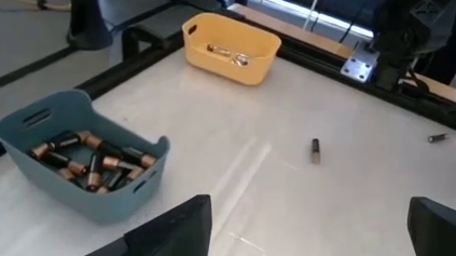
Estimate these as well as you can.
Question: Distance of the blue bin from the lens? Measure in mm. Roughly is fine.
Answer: 399

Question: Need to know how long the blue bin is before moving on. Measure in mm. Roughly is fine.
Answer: 165

